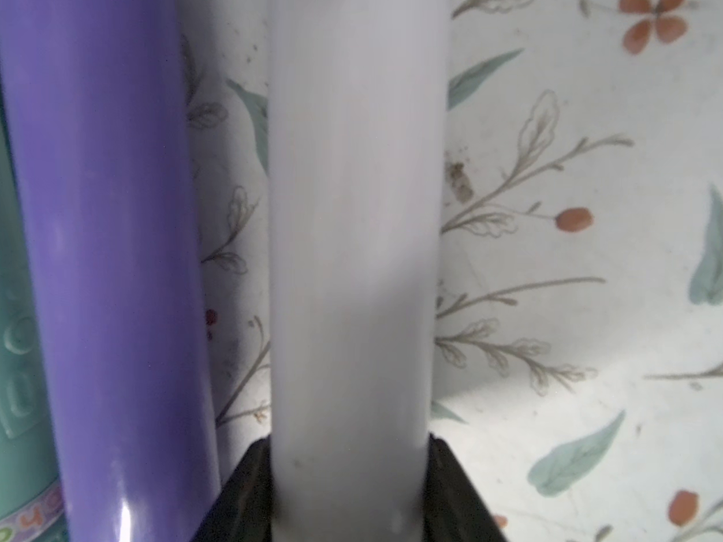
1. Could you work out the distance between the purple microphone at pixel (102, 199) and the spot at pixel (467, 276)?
Estimated: 8.3 centimeters.
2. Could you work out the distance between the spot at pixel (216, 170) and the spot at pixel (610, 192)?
Estimated: 9.6 centimeters.
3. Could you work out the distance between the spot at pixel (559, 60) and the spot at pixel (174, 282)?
Estimated: 9.6 centimeters.
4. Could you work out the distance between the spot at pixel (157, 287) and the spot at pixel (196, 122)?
Estimated: 4.0 centimeters.
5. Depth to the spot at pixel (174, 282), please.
Looks like 8.5 centimeters.
